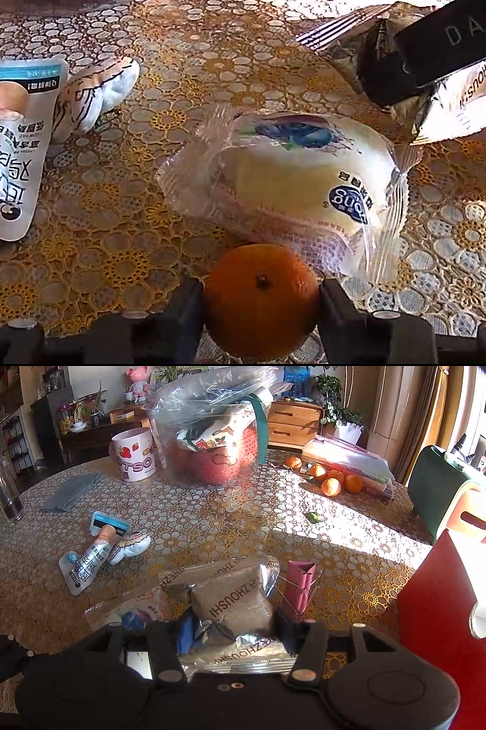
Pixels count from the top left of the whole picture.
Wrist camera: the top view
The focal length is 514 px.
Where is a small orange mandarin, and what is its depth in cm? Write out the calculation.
Location: (261, 300)
Endpoints: (255, 243), (269, 360)
Span in the image = √((269 − 255)² + (360 − 243)²) = 118 px
True span ≈ 3.3 cm
Distance = focal length × true span ÷ span in the image = 514 × 3.3 ÷ 118 = 14.4 cm
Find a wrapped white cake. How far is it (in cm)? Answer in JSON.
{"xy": [299, 185], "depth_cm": 18.1}
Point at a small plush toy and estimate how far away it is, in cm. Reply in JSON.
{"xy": [97, 94], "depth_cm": 24.3}
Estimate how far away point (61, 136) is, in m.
0.239
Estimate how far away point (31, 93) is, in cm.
26.1
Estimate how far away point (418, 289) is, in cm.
19.5
